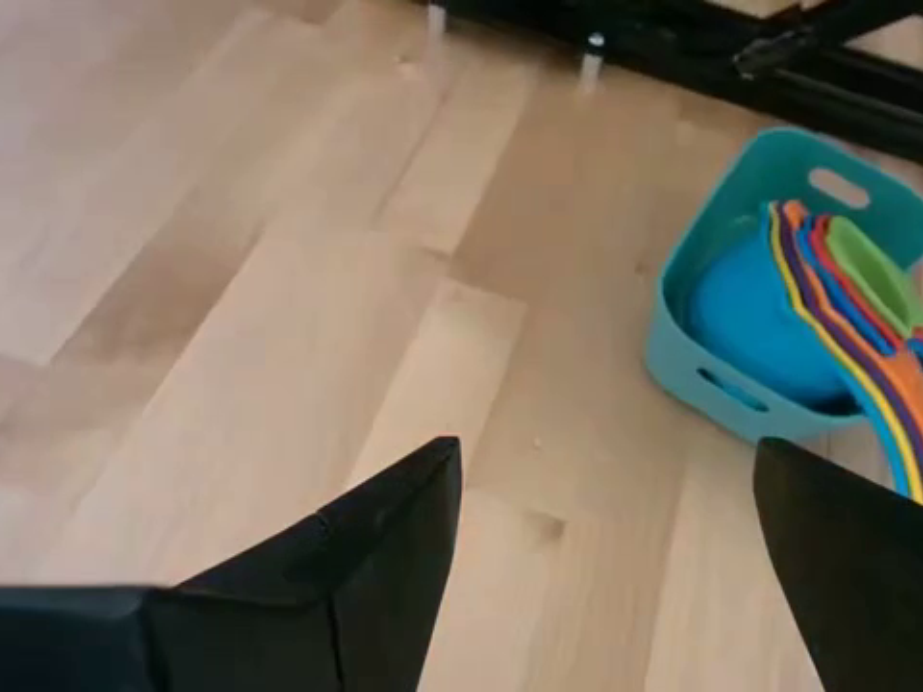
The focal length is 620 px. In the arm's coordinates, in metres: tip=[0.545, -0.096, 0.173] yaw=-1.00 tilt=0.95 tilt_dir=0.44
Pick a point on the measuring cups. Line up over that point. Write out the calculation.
Measuring cups: at (831, 289)
Going straight down, the gripper lands at: (497, 630)
Gap right in the picture ≈ 0.123 m
Gap up in the picture ≈ 0.119 m
Picture right, in the arm's axes = (cos(yaw), sin(yaw)) = (cos(-1.00), sin(-1.00)) = (0.540, -0.841)
Picture up, in the arm's axes = (-sin(yaw), cos(yaw)) = (0.841, 0.540)
Move = gap right * picture right + gap up * picture up = 0.123 * (0.540, -0.841) + 0.119 * (0.841, 0.540) = (0.166, -0.039) m
New position = tip + move = (0.545, -0.096) + (0.166, -0.039) = (0.711, -0.135) m
Length of the move = sqrt(0.166^2 + (-0.039)^2) = 0.171 m
Lined up to begin with (within 0.02 m)? 0.171 >= 0.02, so no
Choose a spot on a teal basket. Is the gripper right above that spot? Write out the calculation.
Teal basket: at (725, 375)
Going straight down, the gripper lands at: (497, 630)
Gap right in the picture ≈ 0.088 m
Gap up in the picture ≈ 0.094 m
Picture right, in the arm's axes = (cos(yaw), sin(yaw)) = (cos(-1.00), sin(-1.00)) = (0.540, -0.841)
Picture up, in the arm's axes = (-sin(yaw), cos(yaw)) = (0.841, 0.540)
Move = gap right * picture right + gap up * picture up = 0.088 * (0.540, -0.841) + 0.094 * (0.841, 0.540) = (0.127, -0.023) m
New position = tip + move = (0.545, -0.096) + (0.127, -0.023) = (0.672, -0.119) m
Length of the move = sqrt(0.127^2 + (-0.023)^2) = 0.129 m
Lined up (within 0.02 m)? 0.129 >= 0.02, so no
